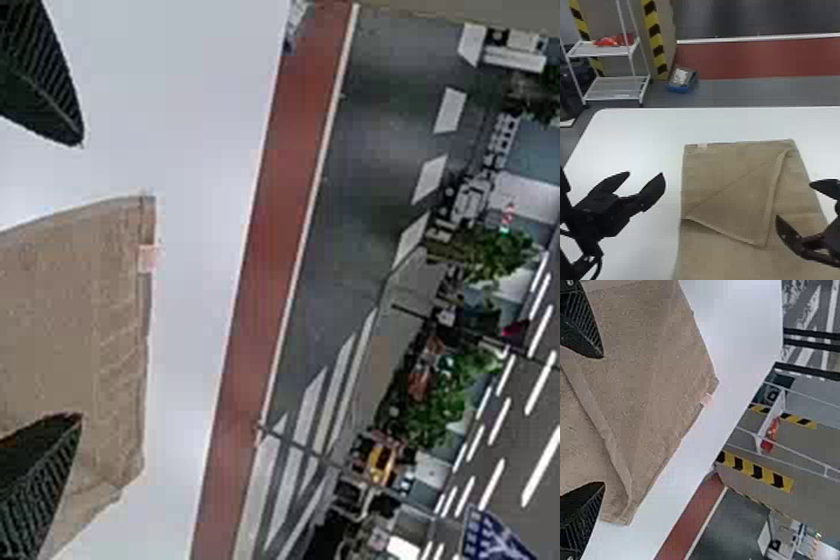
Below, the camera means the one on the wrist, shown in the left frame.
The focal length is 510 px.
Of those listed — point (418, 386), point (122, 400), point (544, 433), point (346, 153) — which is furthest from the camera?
point (418, 386)

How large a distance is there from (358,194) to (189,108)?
12.413 ft

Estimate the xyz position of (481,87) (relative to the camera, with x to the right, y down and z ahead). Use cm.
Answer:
(341.9, -326.3, 845.3)

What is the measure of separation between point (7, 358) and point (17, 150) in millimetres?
143

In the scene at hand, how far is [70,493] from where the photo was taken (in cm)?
46.9

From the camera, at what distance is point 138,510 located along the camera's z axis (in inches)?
24.29

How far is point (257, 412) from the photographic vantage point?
3.687 meters

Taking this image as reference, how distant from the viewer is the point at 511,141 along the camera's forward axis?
13238 mm

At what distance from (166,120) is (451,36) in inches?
225.94

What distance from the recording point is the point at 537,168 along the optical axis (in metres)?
13.089

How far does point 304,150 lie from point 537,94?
1223.6 centimetres

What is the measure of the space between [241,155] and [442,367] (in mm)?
12628

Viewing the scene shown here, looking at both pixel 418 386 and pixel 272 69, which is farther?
pixel 418 386

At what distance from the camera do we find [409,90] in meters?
4.445

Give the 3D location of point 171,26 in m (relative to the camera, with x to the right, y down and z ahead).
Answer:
(-0.082, -0.192, 0.381)

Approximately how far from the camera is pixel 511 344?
6.296 m

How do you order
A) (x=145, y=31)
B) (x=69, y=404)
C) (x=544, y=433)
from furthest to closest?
(x=544, y=433), (x=69, y=404), (x=145, y=31)

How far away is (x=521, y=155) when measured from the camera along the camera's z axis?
13220mm

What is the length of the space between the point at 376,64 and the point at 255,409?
255.9cm

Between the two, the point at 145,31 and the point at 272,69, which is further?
the point at 272,69

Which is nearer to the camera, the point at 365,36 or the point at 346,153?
the point at 365,36

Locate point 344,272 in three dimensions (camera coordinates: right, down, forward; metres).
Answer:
(0.575, -0.073, 4.527)

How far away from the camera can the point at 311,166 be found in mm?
3000
